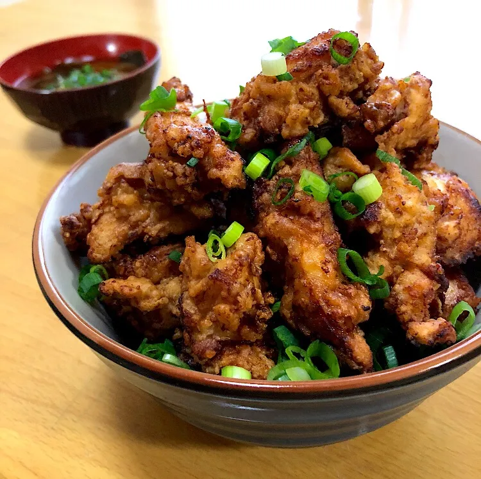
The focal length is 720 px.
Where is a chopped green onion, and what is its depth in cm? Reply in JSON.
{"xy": [291, 152], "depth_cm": 24.5}
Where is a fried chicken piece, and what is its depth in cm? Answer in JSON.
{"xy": [312, 265], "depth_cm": 22.9}
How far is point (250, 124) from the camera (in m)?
0.26
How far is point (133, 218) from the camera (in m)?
0.26
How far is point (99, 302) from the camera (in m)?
0.25
